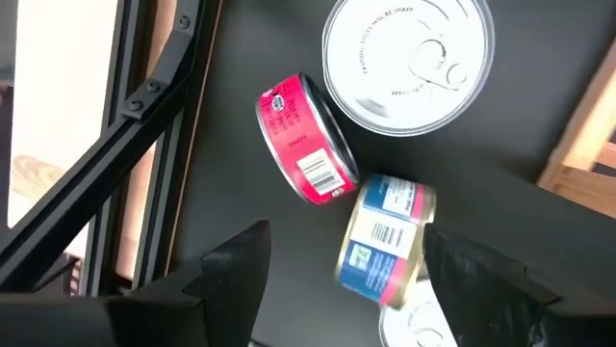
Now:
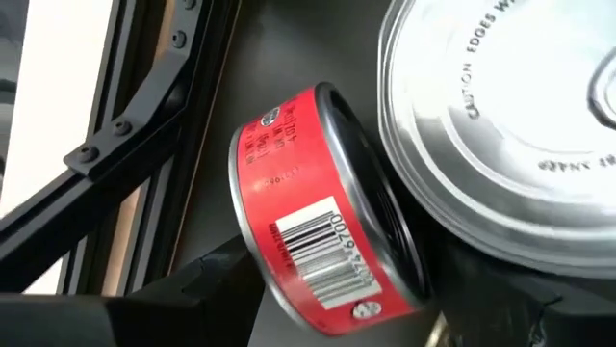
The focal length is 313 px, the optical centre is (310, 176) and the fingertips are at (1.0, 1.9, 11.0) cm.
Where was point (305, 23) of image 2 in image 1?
[270, 9]
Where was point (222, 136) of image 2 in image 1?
[217, 91]
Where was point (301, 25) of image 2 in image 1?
[267, 10]
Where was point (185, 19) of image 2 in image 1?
[187, 7]
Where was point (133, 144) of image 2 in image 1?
[162, 98]
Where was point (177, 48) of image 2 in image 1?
[183, 29]
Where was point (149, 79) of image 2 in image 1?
[164, 51]
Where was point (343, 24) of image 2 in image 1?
[295, 11]
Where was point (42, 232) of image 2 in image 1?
[114, 163]
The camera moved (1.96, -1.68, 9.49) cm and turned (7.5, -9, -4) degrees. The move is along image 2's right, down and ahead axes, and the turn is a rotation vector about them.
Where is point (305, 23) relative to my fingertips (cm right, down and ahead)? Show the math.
Same point in image 1: (270, 9)
Lens distortion: small
Corrected for the turn = (270, 9) rotated by (-7.5, 9, 4) degrees = (330, 59)
Shift in y = 59 − 23 = 36 px
Pixels from centre = 59 − 176 = -117 px
Depth = (focal length × move down − pixels from centre × move ahead) / shift = (313 × (-1.68) − (-117) × 9.49) / 36 = (-525.84 − (-1110.33)) / 36 = 584.49 / 36 = 16.2 cm
Right of the camera = (x − centre x) × depth / focal length = (305 − 310) × 16.2 / 313 = -0.3 cm
Down from the camera = (y − centre y) × depth / focal length = (23 − 176) × 16.2 / 313 = -7.9 cm
From the fingertips = (right, down, depth) − fingertips = (-0.3, -7.9, 16.2) − (1.0, 1.9, 11.0) = (-1.3, -9.8, 5.2) cm
If I closed now, would that point be between the fingertips? no
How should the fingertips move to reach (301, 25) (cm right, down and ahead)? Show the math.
Same point in image 1: (267, 10)
Lens distortion: small
Corrected for the turn = (267, 10) rotated by (-7.5, 9, 4) degrees = (327, 59)
Shift in y = 59 − 25 = 34 px
Pixels from centre = 59 − 176 = -117 px
Depth = (focal length × move down − pixels from centre × move ahead) / shift = (313 × (-1.68) − (-117) × 9.49) / 34 = (-525.84 − (-1110.33)) / 34 = 584.49 / 34 = 17.2 cm
Right of the camera = (x − centre x) × depth / focal length = (301 − 310) × 17.2 / 313 = -0.5 cm
Down from the camera = (y − centre y) × depth / focal length = (25 − 176) × 17.2 / 313 = -8.3 cm
From the fingertips = (right, down, depth) − fingertips = (-0.5, -8.3, 17.2) − (1.0, 1.9, 11.0) = (-1.5, -10.2, 6.2) cm
If I closed now, would that point be between the fingertips? no
